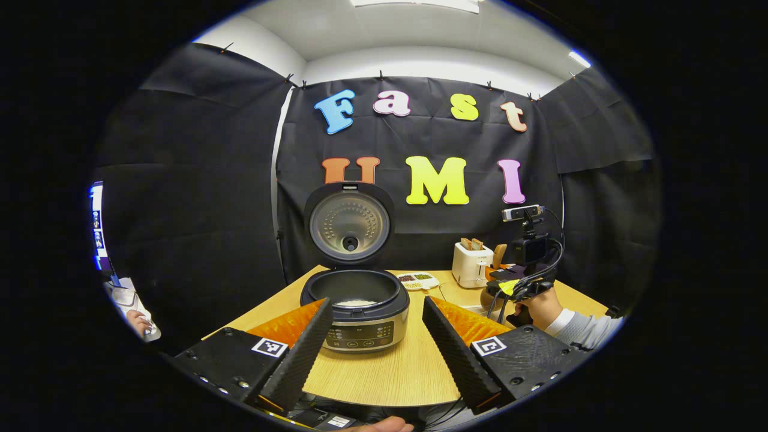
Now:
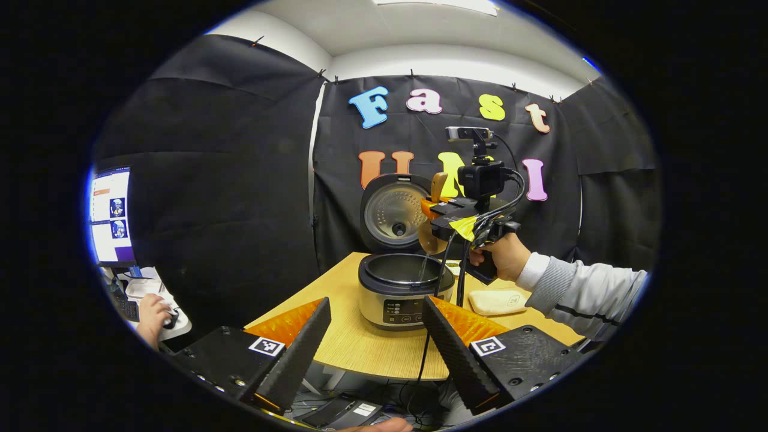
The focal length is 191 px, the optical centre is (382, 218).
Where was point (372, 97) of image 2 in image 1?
[338, 101]
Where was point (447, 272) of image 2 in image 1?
[402, 292]
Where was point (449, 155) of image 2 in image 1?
[417, 159]
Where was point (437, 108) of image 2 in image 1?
[405, 110]
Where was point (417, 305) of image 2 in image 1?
[361, 331]
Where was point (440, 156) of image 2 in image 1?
[408, 160]
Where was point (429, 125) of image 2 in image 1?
[397, 128]
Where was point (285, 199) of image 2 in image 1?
[247, 210]
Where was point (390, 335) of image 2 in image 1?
[343, 357]
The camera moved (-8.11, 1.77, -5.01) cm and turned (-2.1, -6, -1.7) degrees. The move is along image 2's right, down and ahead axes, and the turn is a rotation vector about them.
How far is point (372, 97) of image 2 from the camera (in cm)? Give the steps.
In image 1: (338, 101)
Lens distortion: too large to triangulate
Estimated depth ≈ 98.0 cm
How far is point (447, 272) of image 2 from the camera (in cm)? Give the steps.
In image 1: (402, 292)
Lens distortion: too large to triangulate
Estimated depth ≈ 42.1 cm
